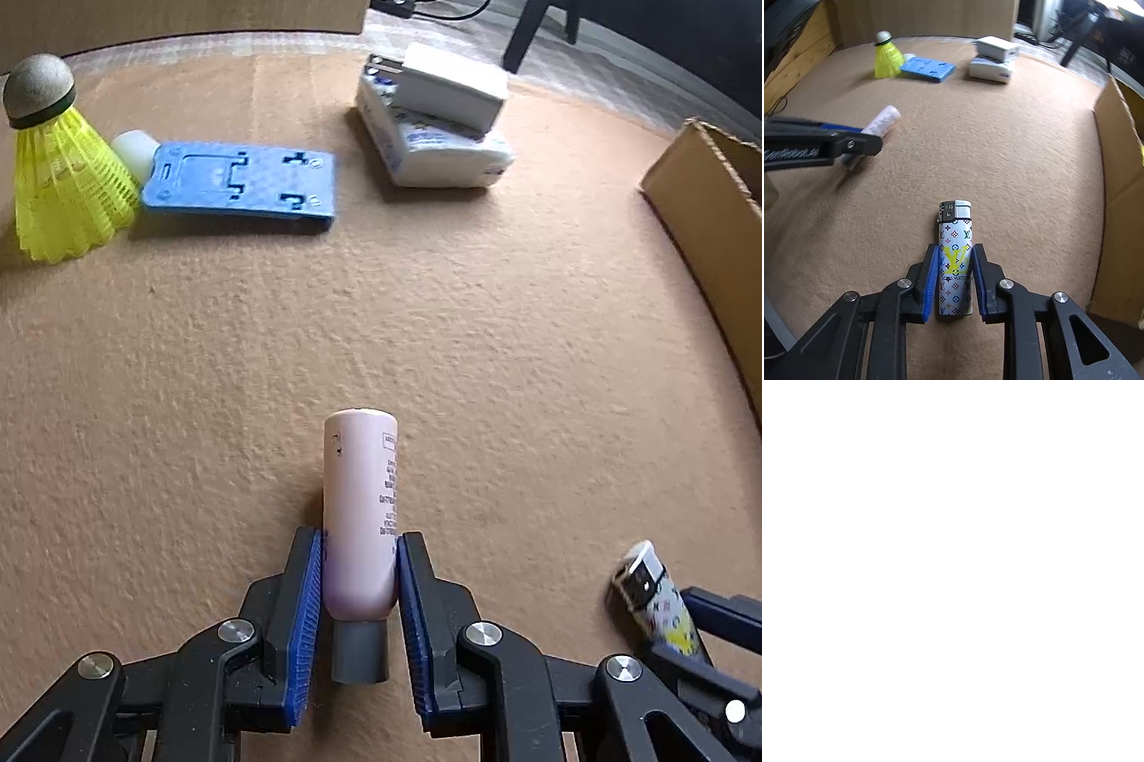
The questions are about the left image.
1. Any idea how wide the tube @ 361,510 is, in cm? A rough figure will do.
2
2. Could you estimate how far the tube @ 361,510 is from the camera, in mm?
117
